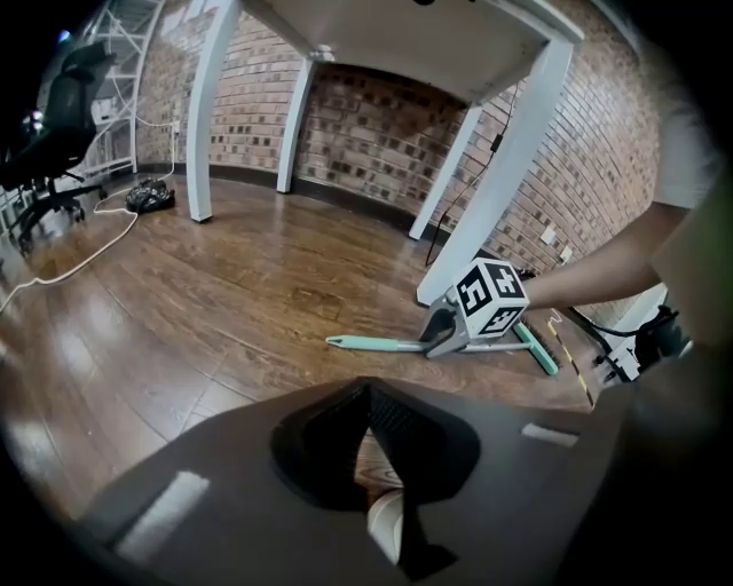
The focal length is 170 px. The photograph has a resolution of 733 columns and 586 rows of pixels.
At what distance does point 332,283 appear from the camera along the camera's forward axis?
1.245 ft

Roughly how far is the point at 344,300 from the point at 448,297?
0.198 metres

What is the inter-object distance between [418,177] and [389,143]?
21.0cm

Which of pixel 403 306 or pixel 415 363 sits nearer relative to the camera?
pixel 415 363

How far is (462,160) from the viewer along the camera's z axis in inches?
24.83

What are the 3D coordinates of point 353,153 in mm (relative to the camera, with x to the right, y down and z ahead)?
(-60, -660, 691)

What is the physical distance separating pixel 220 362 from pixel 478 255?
1.156 m

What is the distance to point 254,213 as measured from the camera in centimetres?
53.0

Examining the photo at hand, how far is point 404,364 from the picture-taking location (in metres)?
0.279

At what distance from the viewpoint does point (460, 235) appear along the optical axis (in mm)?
315

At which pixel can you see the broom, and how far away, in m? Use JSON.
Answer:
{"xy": [372, 342], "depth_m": 0.277}

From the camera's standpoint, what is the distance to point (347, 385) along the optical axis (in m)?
0.095

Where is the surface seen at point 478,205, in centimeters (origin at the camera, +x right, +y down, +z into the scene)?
(21.0, -16.3, 27.0)

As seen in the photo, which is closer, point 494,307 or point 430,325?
point 494,307

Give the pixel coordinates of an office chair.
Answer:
(57, 115)

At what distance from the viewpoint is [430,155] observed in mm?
646

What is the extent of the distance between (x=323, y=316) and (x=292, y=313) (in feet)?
0.180

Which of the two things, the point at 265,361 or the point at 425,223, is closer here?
the point at 265,361

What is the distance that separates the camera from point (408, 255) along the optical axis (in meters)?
0.639
